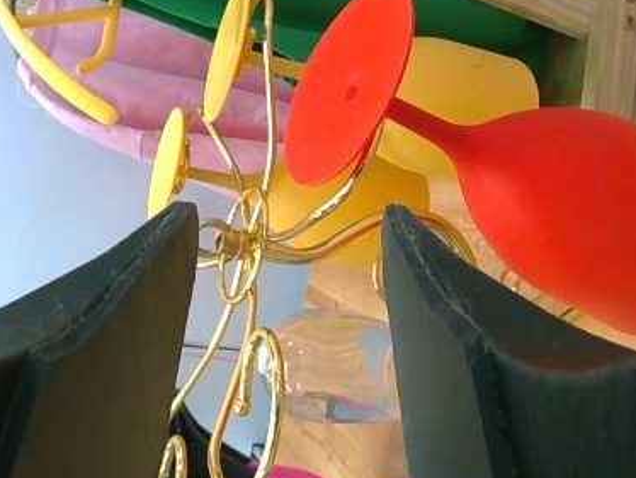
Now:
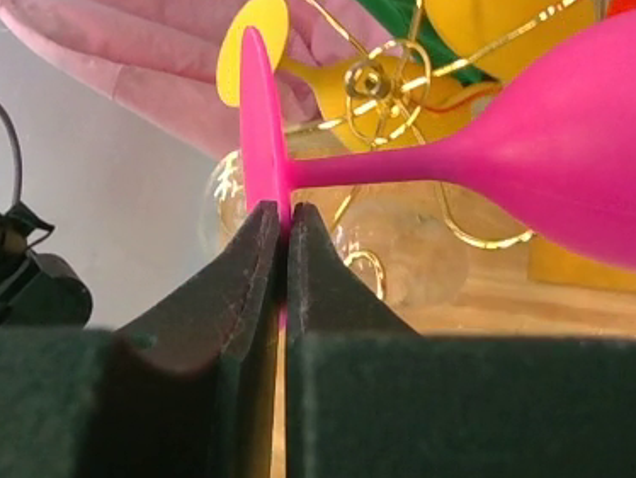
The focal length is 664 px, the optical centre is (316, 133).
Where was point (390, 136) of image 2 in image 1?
[251, 292]
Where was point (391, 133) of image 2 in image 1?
[251, 289]
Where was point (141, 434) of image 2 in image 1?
on the gripper
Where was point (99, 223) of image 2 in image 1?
hidden
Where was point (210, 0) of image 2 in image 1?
hidden
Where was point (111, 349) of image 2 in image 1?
on the gripper
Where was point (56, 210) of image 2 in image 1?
hidden
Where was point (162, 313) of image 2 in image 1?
on the gripper
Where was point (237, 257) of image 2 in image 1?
on the gripper
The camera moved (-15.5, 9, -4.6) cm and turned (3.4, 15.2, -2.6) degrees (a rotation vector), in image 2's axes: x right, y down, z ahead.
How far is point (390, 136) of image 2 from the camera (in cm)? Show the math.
In image 1: (251, 292)
Lens distortion: small
Without the rotation = (251, 292) rotated by (-3.4, -15.2, 2.6) degrees = (52, 339)
Disparity in x = 52 - 390 = -338 px
Pixels from centre = 52 - 316 = -264 px
Depth = (focal length · move right - pixels from centre · move ahead) / disparity = (664 · (-15.5) - (-264) · (-4.6)) / (-338) = (-10292 - 1214.4) / (-338) = -11506.4 / (-338) = 34.0 cm
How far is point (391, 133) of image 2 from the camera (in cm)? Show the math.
In image 1: (251, 289)
Lens distortion: small
Without the rotation = (251, 289) rotated by (-3.4, -15.2, 2.6) degrees = (52, 336)
Disparity in x = 52 - 391 = -339 px
Pixels from centre = 52 - 316 = -264 px
Depth = (focal length · move right - pixels from centre · move ahead) / disparity = (664 · (-15.5) - (-264) · (-4.6)) / (-339) = (-10292 - 1214.4) / (-339) = -11506.4 / (-339) = 33.9 cm
